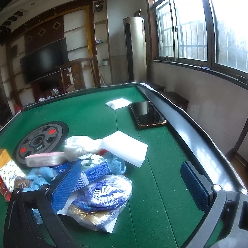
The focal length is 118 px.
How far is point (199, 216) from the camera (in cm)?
11.0
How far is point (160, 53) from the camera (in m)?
1.736
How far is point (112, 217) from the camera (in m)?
0.103
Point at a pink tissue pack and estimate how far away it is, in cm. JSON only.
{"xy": [45, 159], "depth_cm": 17.5}
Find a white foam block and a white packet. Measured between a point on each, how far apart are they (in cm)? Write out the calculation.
White foam block: pixel (125, 148), depth ≈ 17.3 cm
White packet: pixel (117, 103), depth ≈ 44.6 cm
Gap across the image ≈ 13.6 cm
Depth gap = 44.6 - 17.3 = 27.3 cm
Total distance = √(gap across the image² + depth gap²) = √(13.6² + 27.3²) = 30.5 cm
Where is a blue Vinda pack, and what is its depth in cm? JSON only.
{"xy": [108, 192], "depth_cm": 11.8}
